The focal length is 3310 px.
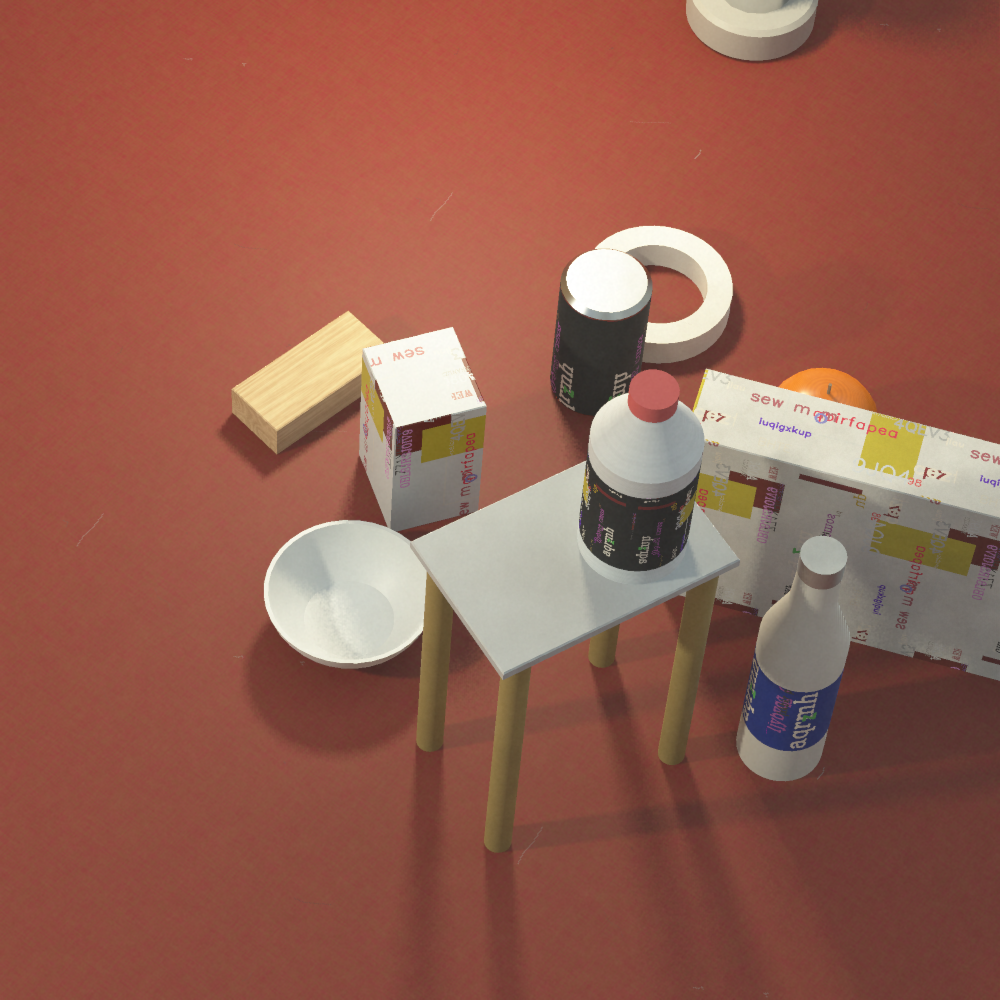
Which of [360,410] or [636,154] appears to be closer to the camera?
[360,410]

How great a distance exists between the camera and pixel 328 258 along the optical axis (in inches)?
99.04

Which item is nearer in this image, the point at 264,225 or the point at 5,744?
the point at 5,744

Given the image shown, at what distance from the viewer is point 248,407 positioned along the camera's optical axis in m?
2.40

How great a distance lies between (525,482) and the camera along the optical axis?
2.40 m

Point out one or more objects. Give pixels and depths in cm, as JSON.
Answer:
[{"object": "box", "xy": [421, 429], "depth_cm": 228.0}]

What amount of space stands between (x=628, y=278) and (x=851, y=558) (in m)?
0.27

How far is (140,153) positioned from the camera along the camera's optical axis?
2566 millimetres

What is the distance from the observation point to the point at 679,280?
2.52m

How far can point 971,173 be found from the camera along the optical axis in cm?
260.0

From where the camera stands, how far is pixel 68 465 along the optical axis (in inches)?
94.14

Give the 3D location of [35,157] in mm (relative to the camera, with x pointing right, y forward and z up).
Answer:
(-359, 2558, 265)

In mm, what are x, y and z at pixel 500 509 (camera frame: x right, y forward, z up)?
(0, 2096, -6)

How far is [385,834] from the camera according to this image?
7.313 feet

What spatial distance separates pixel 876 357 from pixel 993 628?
0.959 feet

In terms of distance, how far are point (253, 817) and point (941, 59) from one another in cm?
88.8

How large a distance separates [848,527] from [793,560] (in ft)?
0.20

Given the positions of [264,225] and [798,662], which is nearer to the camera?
[798,662]
